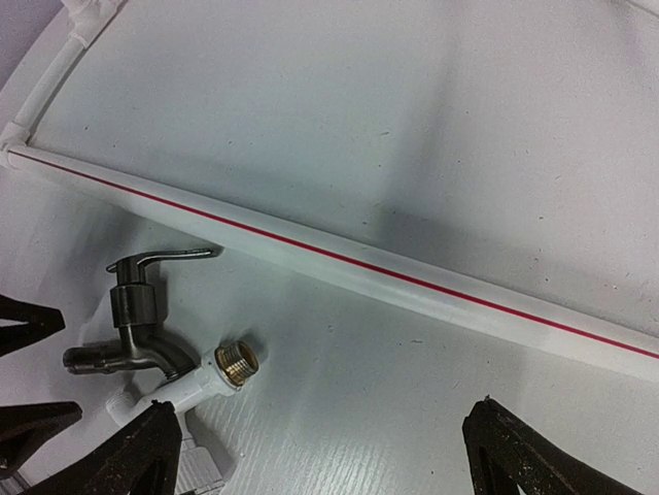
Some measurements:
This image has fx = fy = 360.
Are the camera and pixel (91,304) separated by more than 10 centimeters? yes
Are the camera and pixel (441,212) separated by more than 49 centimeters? no
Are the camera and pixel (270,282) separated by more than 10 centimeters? yes
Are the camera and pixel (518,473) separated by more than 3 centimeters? yes
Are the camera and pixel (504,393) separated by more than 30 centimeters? no
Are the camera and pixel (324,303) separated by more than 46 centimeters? no
